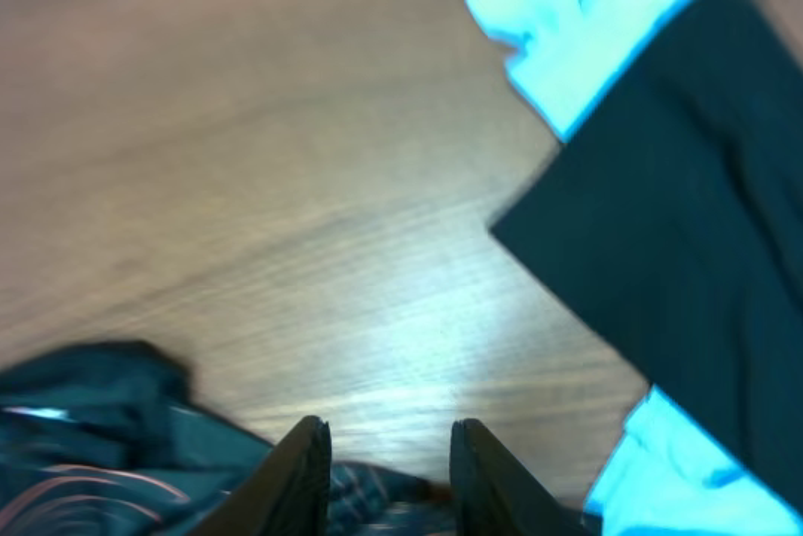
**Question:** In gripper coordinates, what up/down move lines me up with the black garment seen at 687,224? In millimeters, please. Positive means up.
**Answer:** -24

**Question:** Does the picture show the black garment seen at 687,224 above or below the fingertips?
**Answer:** above

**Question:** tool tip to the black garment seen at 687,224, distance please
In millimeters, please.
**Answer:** 265

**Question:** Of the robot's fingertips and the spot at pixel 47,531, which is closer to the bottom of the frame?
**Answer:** the spot at pixel 47,531

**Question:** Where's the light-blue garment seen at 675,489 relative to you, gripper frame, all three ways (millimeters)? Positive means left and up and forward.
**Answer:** (-161, -155, 122)

